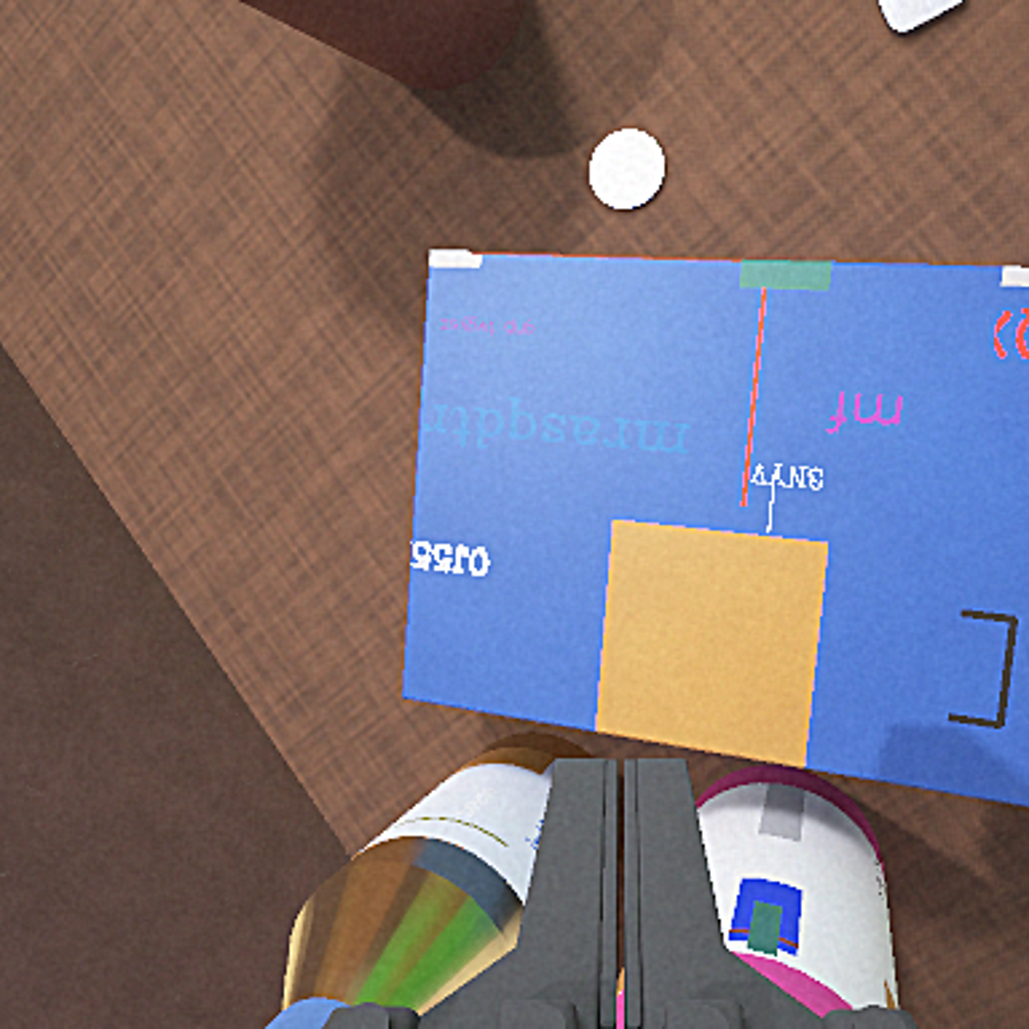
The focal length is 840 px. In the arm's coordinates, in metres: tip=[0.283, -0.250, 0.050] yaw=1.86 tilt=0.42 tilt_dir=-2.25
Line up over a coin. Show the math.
Coin: at (628, 170)
Spot straight below the gripper: (720, 645)
Gap right in the picture ≈ -0.036 m
Gap up in the picture ≈ 0.132 m
Picture right, in the arm's axes = (cos(yaw), sin(yaw)) = (cos(1.86), sin(1.86)) = (-0.285, 0.958)
Picture up, in the arm's axes = (-sin(yaw), cos(yaw)) = (-0.958, -0.285)
Move = gap right * picture right + gap up * picture up = -0.036 * (-0.285, 0.958) + 0.132 * (-0.958, -0.285) = (-0.116, -0.072) m
Target = tip + move = (0.283, -0.250) + (-0.116, -0.072) = (0.167, -0.322) m
Distance to move = sqrt((-0.116)^2 + (-0.072)^2) = 0.137 m
Lined up already (within 0.02 m)? 0.137 >= 0.02, so no
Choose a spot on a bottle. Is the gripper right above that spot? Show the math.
Bottle: at (430, 890)
Spot straight below the gripper: (720, 645)
Gap right in the picture ≈ -0.057 m
Gap up in the picture ≈ -0.047 m
Picture right, in the arm's axes = (cos(yaw), sin(yaw)) = (cos(1.86), sin(1.86)) = (-0.285, 0.958)
Picture up, in the arm's axes = (-sin(yaw), cos(yaw)) = (-0.958, -0.285)
Move = gap right * picture right + gap up * picture up = -0.057 * (-0.285, 0.958) + (-0.047) * (-0.958, -0.285) = (0.061, -0.041) m
Target = tip + move = (0.283, -0.250) + (0.061, -0.041) = (0.344, -0.291) m
Distance to move = sqrt(0.061^2 + (-0.041)^2) = 0.073 m
Lined up (within 0.02 m)? 0.073 >= 0.02, so no
